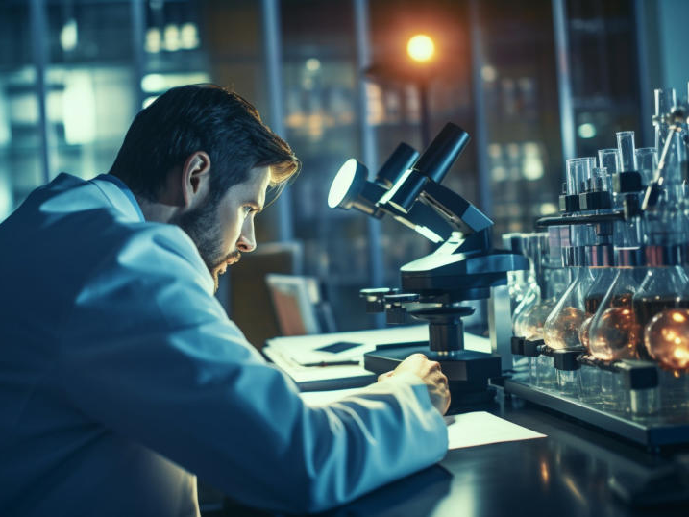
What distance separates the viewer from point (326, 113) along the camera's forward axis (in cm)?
536

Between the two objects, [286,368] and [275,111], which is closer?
[286,368]

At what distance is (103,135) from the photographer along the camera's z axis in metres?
5.15

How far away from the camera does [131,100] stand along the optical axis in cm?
513

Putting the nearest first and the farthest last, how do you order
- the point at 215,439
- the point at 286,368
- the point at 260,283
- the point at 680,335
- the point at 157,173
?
the point at 215,439 < the point at 680,335 < the point at 157,173 < the point at 286,368 < the point at 260,283

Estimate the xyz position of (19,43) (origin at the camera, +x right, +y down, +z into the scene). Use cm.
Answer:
(-230, -152, 503)

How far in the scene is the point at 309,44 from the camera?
5302 mm

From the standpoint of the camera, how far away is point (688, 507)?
681 mm

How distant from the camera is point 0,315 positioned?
0.89 metres

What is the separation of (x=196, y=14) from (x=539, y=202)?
2.95 m

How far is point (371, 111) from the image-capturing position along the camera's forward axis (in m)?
5.32

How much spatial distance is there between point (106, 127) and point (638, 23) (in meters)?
4.03

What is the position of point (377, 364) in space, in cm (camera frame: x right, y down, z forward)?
(6, 21, 140)

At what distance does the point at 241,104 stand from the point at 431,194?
14.9 inches

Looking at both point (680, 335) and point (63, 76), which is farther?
point (63, 76)

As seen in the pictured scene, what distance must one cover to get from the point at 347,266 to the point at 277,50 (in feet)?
5.45

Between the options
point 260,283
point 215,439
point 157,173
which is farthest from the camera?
point 260,283

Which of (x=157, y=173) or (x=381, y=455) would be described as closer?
(x=381, y=455)

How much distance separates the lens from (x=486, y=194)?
532cm

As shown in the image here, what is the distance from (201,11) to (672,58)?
3470 millimetres

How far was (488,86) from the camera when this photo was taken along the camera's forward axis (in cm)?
545

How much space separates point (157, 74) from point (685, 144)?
4.73 m

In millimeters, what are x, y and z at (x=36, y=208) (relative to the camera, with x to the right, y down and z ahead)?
(-441, -72, 1015)
